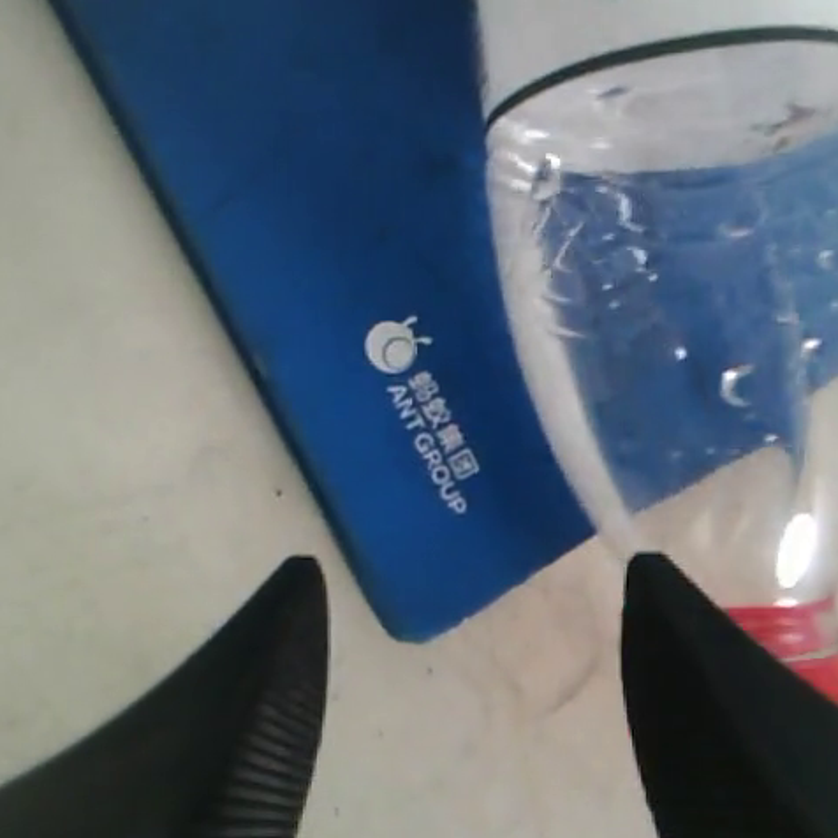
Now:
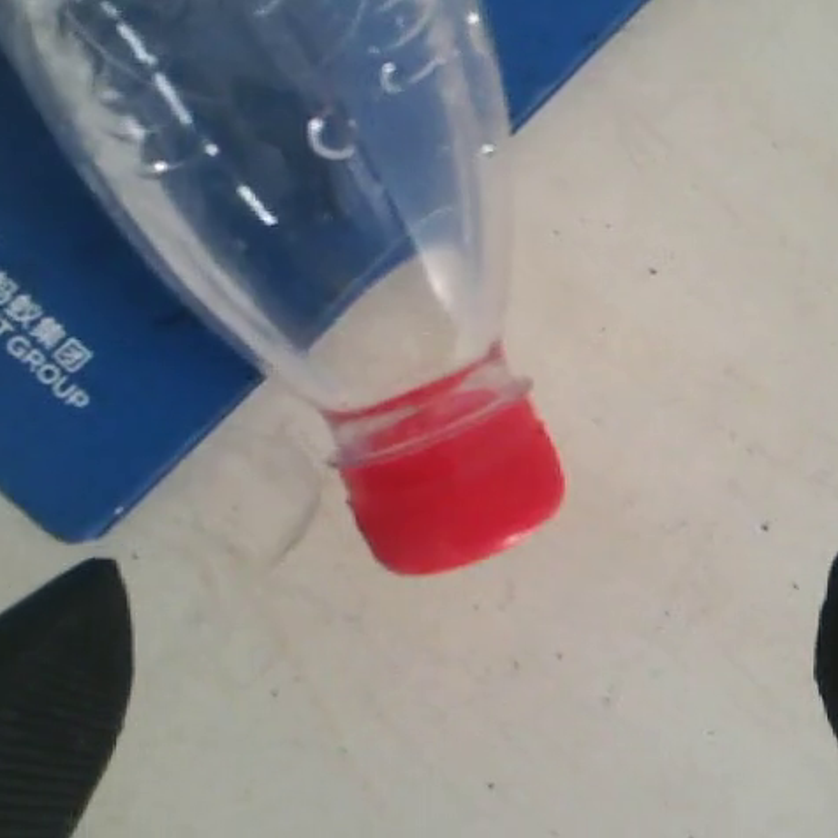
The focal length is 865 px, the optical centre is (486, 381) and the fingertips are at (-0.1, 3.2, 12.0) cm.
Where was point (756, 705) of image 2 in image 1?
out of view
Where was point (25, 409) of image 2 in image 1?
[412, 501]
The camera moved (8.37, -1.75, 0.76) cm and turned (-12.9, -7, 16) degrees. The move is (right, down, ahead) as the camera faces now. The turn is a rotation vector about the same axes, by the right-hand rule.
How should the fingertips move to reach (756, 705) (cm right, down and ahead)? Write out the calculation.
Same point in image 1: out of view, so can't triangulate
Depth by eye ≈ 17.8 cm
Right of the camera = (x - centre x) · depth / focal length = (756 - 486) · 17.8 / 865 = 5.6 cm
Down from the camera = (y - centre y) · depth / focal length = (705 - 381) · 17.8 / 865 = 6.7 cm
From the fingertips = (right, down, depth) - fingertips = (5.6, 6.7, 17.8) - (-0.1, 3.2, 12.0) = (5.7, 3.5, 5.8) cm
Between the fingers? no
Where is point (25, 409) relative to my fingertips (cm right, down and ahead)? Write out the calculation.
Same point in image 1: (412, 501)
Lens distortion: small
Corrected for the turn = (412, 501) rotated by (12.9, 7, -16) degrees = (526, 308)
Disparity in x = 526 - 25 = 501 px
Pixels from centre = 526 - 486 = 40 px
Depth = (focal length · move right - pixels from centre · move ahead) / disparity = (865 · 8.37 - 40 · 0.76) / 501 = (7240.05 - 30.4) / 501 = 7209.65 / 501 = 14.4 cm
Right of the camera = (x - centre x) · depth / focal length = (25 - 486) · 14.4 / 865 = -7.7 cm
Down from the camera = (y - centre y) · depth / focal length = (409 - 381) · 14.4 / 865 = 0.5 cm
From the fingertips = (right, down, depth) - fingertips = (-7.7, 0.5, 14.4) - (-0.1, 3.2, 12.0) = (-7.6, -2.7, 2.4) cm
Between the fingers? no
